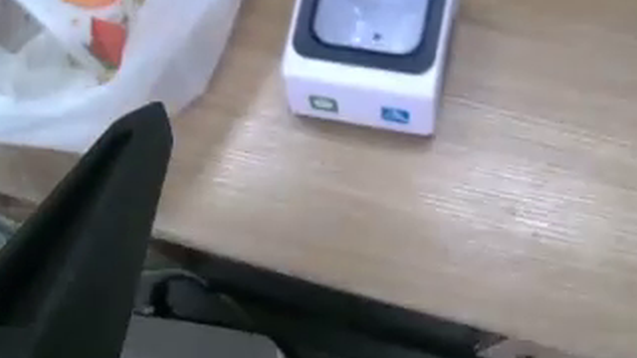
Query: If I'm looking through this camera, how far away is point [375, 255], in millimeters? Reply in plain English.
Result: From where the picture was taken, point [375, 255] is about 382 mm away.
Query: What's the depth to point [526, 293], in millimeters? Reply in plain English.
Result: The estimated depth of point [526, 293] from the camera is 369 mm.
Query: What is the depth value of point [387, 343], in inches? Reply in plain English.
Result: The z-distance from the camera to point [387, 343] is 45.1 in.
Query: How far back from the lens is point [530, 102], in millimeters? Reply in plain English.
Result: Point [530, 102] has a depth from the camera of 401 mm.
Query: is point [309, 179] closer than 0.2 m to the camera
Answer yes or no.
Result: no
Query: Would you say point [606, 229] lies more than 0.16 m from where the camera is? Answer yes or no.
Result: yes
